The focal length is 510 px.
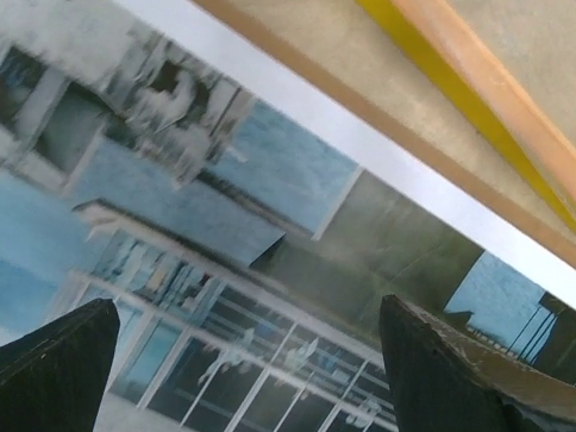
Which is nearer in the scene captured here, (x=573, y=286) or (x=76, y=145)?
(x=76, y=145)

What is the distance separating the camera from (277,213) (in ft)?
0.630

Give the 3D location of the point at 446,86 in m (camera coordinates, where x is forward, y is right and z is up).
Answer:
(0.197, 0.060, 0.049)

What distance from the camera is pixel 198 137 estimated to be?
18.1 cm

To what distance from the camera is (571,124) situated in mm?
221

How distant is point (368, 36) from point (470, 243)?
93 mm

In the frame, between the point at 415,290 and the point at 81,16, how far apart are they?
16.1 cm

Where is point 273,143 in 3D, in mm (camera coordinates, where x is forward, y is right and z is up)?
(187, -6, 26)

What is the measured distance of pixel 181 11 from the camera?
0.563ft

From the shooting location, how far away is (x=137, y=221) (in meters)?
0.181

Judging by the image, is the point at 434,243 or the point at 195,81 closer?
the point at 195,81

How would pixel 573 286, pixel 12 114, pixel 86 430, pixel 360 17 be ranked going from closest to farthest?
pixel 86 430
pixel 12 114
pixel 360 17
pixel 573 286

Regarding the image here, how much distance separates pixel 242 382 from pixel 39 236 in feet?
0.307

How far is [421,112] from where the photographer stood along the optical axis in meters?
0.203

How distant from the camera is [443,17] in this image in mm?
179

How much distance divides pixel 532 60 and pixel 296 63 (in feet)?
0.328

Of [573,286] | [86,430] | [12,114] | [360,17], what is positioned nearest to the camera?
[86,430]

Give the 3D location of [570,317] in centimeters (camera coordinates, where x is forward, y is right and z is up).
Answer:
(23.1, 12.7, -4.6)

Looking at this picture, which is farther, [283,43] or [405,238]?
[405,238]

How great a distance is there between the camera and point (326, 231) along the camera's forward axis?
19.8 cm

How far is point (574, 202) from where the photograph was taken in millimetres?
207

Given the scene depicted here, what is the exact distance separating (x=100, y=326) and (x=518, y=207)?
0.577 feet

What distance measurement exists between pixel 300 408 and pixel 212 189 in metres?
0.097
